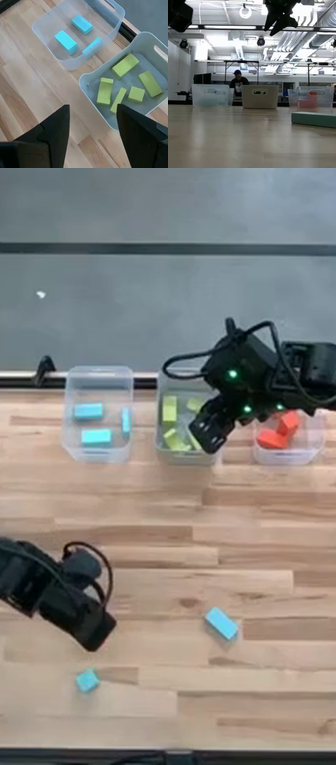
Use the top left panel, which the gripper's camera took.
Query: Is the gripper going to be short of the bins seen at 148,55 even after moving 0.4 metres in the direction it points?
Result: no
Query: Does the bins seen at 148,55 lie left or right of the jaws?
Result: right
